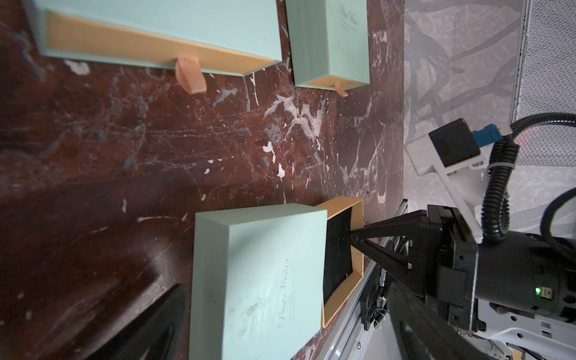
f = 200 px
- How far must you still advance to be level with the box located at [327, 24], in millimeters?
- 120 millimeters
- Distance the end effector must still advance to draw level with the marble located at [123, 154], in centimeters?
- 2.4 centimeters
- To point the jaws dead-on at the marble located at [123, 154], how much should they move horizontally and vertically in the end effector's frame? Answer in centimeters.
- Left: 7.4 centimeters / up: 5.7 centimeters
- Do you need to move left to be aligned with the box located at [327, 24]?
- No
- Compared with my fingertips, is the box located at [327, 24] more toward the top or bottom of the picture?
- Top
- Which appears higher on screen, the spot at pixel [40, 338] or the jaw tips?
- The jaw tips
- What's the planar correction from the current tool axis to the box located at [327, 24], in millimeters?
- Right: 30 millimeters / up: 117 millimeters
